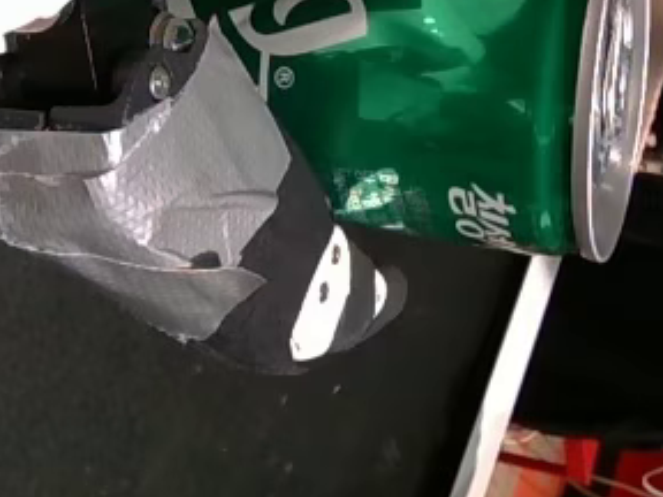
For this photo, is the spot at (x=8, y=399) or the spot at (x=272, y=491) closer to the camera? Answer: The spot at (x=8, y=399)
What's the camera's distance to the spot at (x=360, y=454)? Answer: About 0.406m
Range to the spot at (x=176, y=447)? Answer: About 0.282m
